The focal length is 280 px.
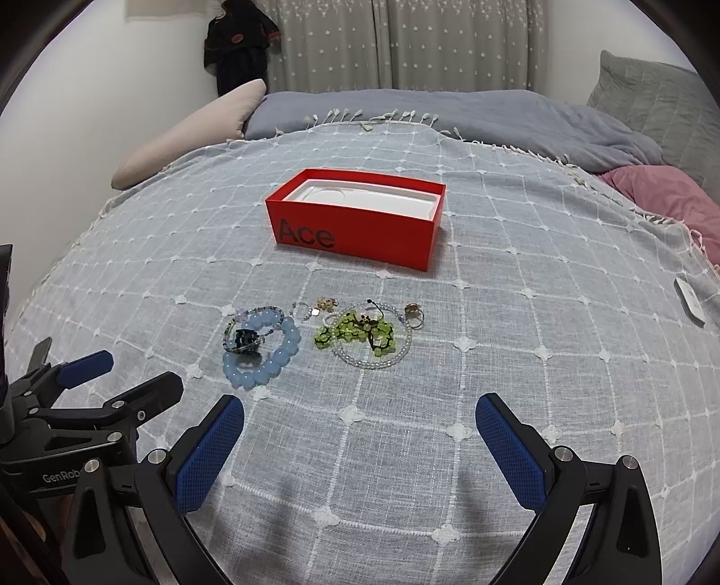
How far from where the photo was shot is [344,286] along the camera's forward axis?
25.7 cm

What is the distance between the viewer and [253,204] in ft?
1.277

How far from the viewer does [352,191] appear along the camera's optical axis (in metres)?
0.302

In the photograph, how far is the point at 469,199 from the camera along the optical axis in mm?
360

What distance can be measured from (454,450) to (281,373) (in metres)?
0.136

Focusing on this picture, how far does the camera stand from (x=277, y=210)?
272 mm

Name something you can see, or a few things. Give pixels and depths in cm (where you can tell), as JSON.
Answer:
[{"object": "clear bead strand", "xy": [374, 360]}, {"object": "white-checked grey cloth", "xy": [518, 315], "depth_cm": 22.1}, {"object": "open red box", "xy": [360, 225], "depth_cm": 25.0}, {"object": "green bead bracelet", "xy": [356, 335]}, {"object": "grey quilt", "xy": [450, 113], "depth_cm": 63.4}, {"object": "light-blue bead bracelet", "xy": [263, 353]}]

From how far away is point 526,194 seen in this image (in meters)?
0.368

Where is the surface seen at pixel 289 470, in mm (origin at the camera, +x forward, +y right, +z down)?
(154, -46, 98)

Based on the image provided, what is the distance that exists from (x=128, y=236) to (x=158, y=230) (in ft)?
0.347

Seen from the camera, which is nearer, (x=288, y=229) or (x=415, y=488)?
(x=415, y=488)

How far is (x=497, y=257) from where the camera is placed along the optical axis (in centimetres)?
27.5

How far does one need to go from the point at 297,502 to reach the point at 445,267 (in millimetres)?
242

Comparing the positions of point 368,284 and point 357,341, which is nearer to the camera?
point 357,341

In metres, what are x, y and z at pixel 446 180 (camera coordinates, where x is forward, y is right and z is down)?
(0.404, 0.139, -0.225)

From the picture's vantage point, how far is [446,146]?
51.6cm

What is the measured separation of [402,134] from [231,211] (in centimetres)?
48.0

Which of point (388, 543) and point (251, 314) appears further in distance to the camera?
point (251, 314)
